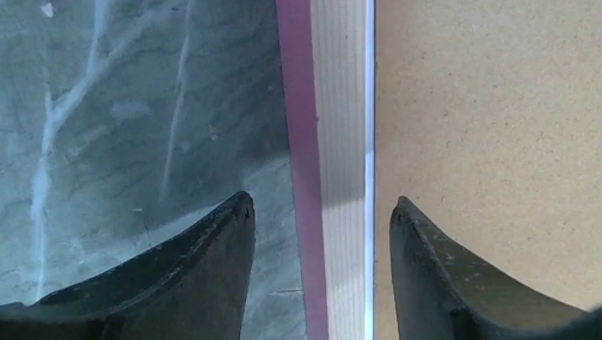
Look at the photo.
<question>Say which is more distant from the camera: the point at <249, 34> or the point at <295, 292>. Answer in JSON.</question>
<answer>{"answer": "point at <295, 292>"}</answer>
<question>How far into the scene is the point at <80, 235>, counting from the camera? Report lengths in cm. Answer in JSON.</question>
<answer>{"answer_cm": 14.3}</answer>
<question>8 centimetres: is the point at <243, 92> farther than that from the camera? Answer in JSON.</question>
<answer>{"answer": true}</answer>
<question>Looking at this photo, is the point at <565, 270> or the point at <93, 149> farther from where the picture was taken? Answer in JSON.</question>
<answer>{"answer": "point at <565, 270>"}</answer>
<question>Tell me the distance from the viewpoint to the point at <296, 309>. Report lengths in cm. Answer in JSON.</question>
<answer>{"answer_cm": 20.3}</answer>
